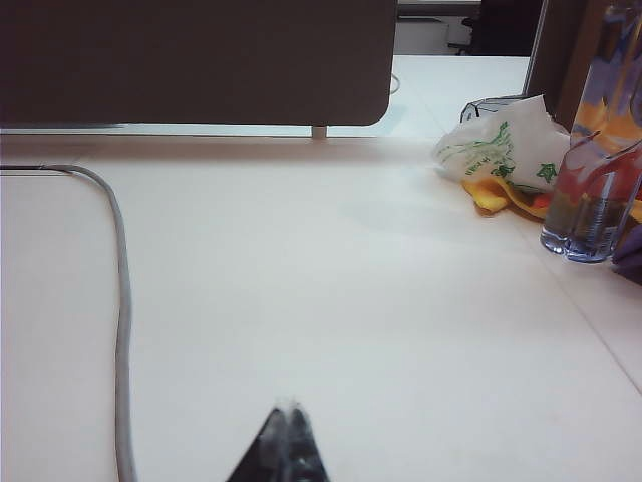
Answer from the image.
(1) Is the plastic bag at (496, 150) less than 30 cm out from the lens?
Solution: nope
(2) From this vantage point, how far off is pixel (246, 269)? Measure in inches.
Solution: 15.7 in
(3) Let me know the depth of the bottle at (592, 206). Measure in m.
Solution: 0.392 m
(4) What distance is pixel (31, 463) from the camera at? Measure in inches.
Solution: 9.5 in
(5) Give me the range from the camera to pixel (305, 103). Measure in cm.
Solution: 65.8 cm
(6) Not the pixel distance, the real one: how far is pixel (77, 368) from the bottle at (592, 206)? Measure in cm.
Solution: 41.6 cm
